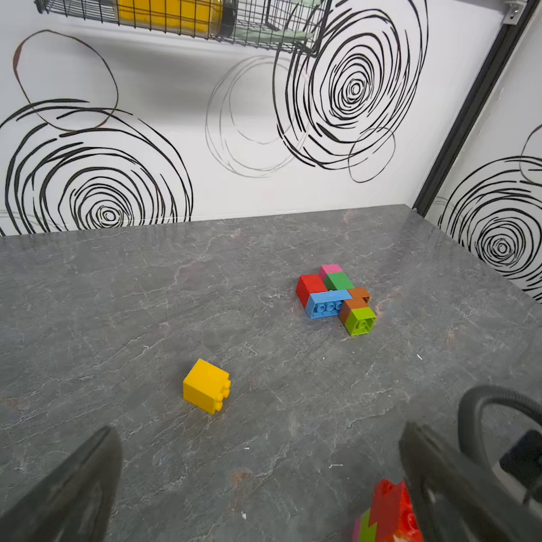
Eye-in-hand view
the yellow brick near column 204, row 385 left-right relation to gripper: left
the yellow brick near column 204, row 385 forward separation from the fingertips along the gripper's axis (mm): 171
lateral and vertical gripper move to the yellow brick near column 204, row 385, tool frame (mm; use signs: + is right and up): (-56, -154)
